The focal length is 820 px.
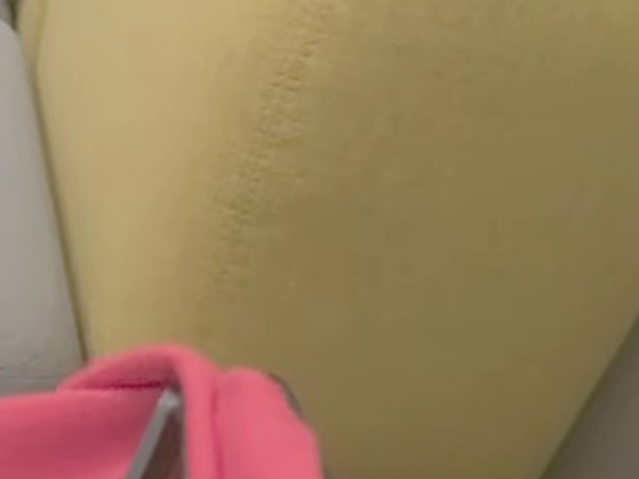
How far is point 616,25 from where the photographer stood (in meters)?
0.45

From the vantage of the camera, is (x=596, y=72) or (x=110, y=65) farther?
(x=110, y=65)

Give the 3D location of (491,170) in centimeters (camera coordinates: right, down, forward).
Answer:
(8.7, -3.4, 44.4)

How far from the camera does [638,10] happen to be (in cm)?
45.3

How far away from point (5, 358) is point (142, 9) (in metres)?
0.29

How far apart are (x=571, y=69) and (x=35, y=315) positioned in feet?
1.17

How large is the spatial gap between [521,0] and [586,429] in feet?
1.01

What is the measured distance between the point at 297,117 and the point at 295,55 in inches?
1.15

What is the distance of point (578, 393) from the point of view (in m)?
0.55

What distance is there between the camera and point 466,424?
517 millimetres

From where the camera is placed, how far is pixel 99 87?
2.430 feet

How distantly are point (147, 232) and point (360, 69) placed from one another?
0.17 m

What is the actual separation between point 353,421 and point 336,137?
0.17 metres

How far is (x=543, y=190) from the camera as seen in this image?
460mm

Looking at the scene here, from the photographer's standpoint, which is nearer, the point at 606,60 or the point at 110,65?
the point at 606,60

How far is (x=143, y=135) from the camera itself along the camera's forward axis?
1.813ft

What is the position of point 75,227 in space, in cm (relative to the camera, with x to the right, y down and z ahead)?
(-20.8, -1.1, 68.8)

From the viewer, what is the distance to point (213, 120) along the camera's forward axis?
442 mm

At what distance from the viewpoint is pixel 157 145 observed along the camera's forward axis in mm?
516

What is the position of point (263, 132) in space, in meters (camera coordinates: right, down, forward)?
(-0.029, -0.053, 0.421)
